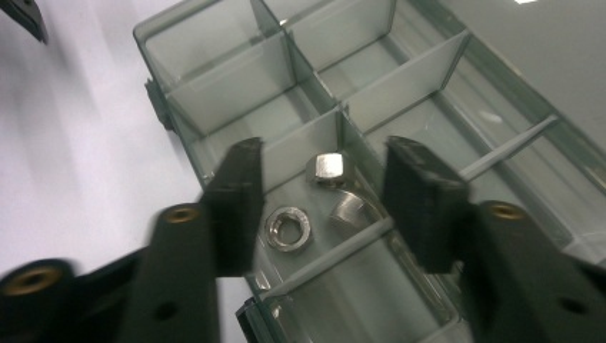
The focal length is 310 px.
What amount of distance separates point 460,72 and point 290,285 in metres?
0.14

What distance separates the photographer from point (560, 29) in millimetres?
171

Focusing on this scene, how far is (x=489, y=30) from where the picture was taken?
0.18 meters

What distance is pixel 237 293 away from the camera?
0.15 metres

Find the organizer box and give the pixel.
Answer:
(215, 65)

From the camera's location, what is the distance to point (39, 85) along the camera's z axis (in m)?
0.21

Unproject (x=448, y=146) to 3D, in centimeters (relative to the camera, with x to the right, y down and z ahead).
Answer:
(7.4, -1.3, 15.8)

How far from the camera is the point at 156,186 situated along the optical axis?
17.2cm

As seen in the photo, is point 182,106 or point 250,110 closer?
point 182,106

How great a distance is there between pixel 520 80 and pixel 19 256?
0.26 meters

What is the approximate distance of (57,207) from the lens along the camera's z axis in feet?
0.57

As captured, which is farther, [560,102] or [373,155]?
[560,102]

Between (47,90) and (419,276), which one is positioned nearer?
(419,276)

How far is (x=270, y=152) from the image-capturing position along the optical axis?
12.7 centimetres

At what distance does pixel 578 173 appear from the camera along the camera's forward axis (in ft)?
0.47

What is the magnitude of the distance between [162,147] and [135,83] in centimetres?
5.4

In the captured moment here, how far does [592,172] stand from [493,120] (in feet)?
0.16

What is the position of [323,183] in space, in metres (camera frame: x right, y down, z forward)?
(0.010, 0.006, 0.153)
